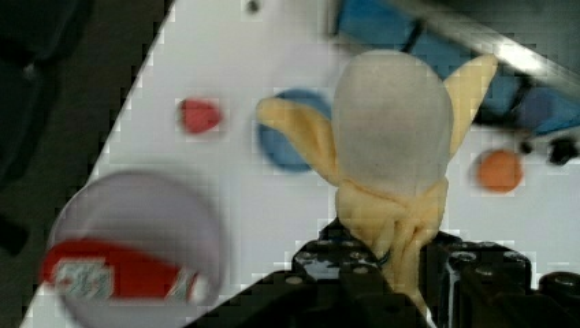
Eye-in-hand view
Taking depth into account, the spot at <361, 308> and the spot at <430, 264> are 73 mm apart.
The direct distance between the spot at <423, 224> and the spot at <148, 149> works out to 481 mm.
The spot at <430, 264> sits 151 mm from the camera.
